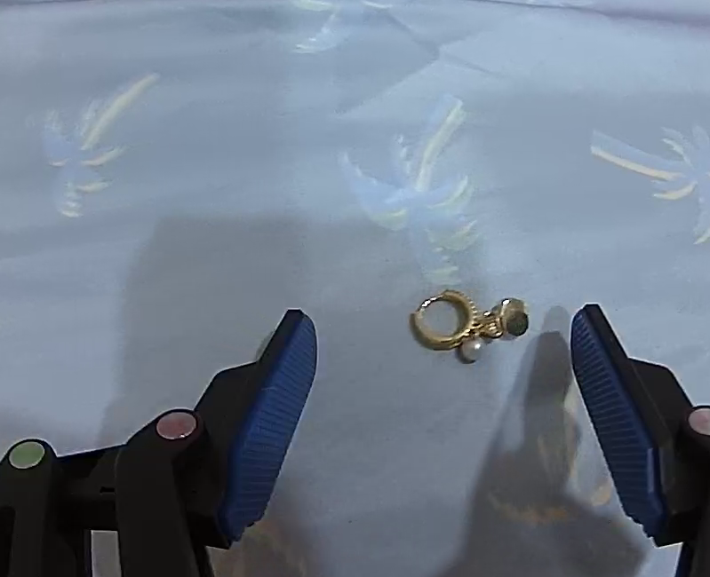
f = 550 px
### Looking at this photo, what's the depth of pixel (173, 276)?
approximately 142 mm

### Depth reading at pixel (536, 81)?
approximately 154 mm

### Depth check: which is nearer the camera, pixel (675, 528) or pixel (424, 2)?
pixel (675, 528)

